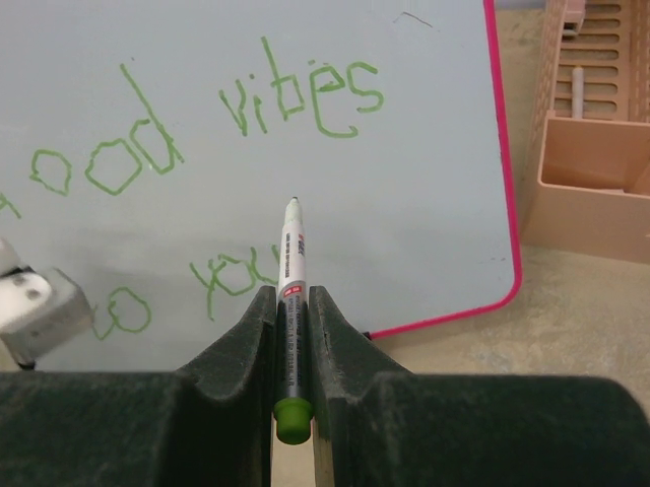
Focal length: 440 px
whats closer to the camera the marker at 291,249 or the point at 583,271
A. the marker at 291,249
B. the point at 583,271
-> A
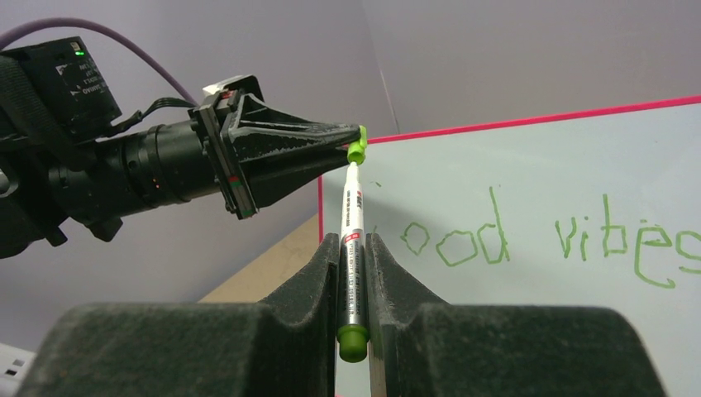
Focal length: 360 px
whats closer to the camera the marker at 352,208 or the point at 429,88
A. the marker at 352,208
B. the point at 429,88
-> A
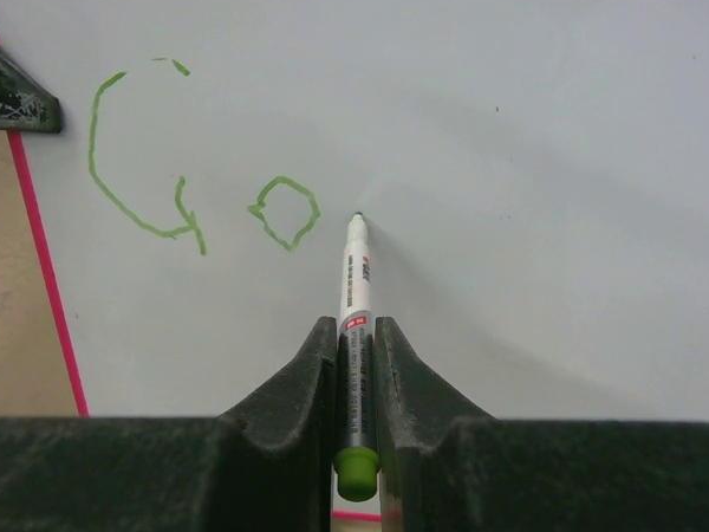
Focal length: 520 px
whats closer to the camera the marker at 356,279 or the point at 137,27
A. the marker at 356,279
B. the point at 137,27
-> A
